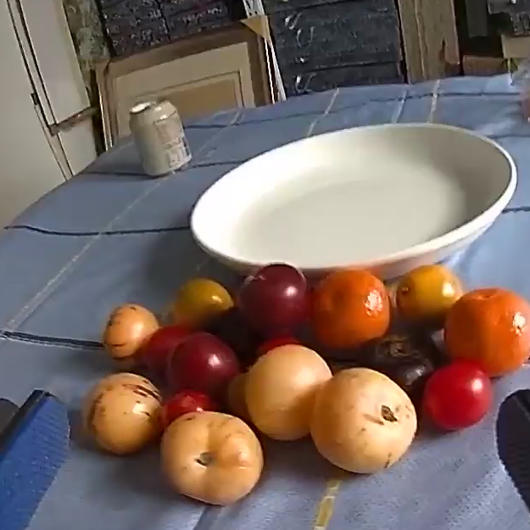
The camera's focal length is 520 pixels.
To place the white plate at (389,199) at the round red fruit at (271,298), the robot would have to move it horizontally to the left in the image.
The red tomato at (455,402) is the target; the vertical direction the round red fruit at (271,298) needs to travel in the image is down.
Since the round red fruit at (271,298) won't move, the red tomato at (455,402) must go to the left in the image to meet it.
